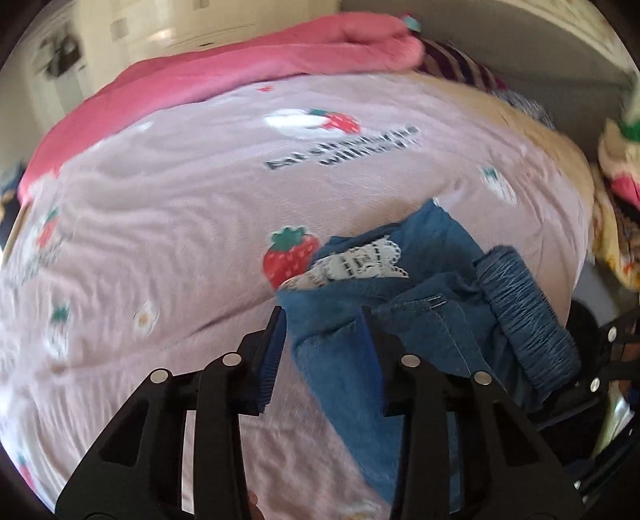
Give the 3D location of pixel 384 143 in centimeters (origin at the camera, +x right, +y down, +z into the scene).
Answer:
(9.5, -16.5, 33.0)

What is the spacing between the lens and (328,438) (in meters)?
0.13

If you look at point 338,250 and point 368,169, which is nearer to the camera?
point 338,250

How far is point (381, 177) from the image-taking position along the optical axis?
0.913ft

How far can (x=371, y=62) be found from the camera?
624 millimetres

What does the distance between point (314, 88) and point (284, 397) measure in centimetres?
56.1

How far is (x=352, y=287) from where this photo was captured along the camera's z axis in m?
0.15

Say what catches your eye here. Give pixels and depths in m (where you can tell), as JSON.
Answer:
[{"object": "pink strawberry bedspread", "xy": [181, 224], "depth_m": 0.236}, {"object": "white lace hem", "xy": [356, 265]}, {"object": "pink duvet", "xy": [223, 71], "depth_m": 0.449}]

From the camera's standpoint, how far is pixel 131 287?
0.19 meters

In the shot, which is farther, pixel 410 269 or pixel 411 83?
pixel 411 83

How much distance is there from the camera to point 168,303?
186mm

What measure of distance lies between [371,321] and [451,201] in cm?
21.3

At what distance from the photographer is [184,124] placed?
14.91 inches

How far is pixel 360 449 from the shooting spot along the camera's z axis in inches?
3.93

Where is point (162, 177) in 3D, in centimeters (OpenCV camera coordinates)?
(-22.4, -11.1, 28.7)

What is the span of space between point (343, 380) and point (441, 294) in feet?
0.26

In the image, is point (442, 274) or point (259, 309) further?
point (259, 309)

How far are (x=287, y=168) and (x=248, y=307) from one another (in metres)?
0.18
